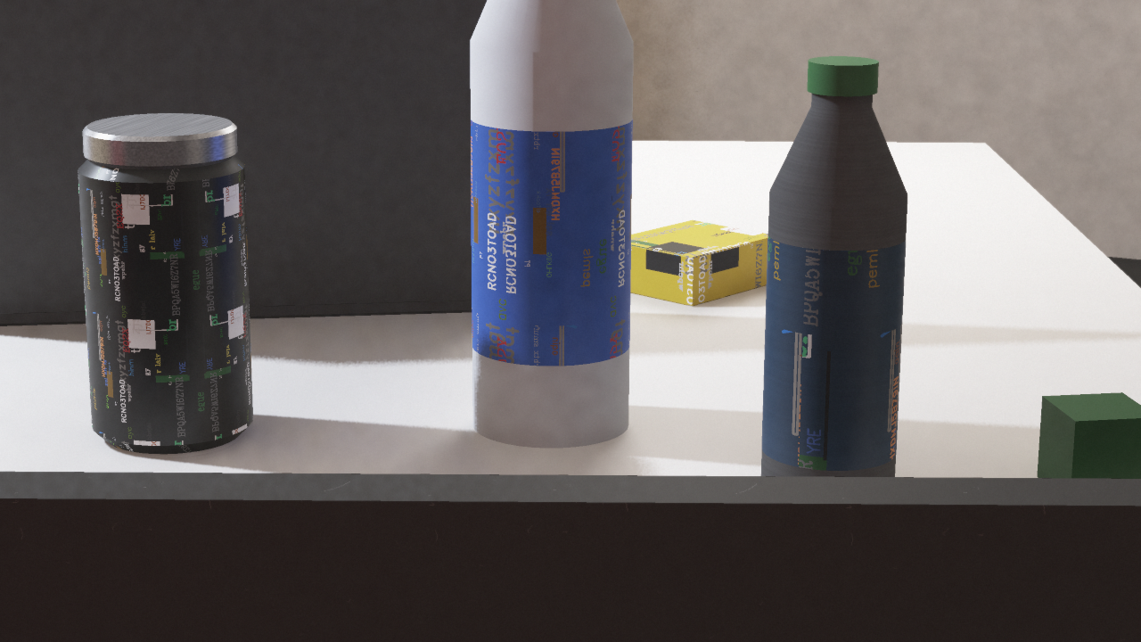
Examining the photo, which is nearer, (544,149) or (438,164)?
(544,149)

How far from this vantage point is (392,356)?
3.758ft

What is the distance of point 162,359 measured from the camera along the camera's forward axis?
963 mm

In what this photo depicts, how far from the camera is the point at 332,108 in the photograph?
3.837 ft

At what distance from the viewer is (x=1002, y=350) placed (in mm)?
1162

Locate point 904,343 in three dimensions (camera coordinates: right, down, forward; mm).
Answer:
(186, 13, 1176)

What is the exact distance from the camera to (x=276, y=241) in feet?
3.939

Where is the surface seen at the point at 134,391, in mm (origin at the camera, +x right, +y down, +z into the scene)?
(-200, 32, 968)

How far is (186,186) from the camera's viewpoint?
0.947 metres

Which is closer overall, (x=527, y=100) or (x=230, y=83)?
(x=527, y=100)

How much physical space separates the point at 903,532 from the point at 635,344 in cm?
66.6

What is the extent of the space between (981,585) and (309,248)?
745 mm

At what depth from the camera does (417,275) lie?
48.11 inches

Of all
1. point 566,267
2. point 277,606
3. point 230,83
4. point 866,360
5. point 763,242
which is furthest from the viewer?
point 763,242

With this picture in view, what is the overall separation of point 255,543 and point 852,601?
0.145 metres

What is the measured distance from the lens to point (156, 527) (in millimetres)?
508

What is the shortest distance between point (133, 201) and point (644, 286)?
41.0 cm
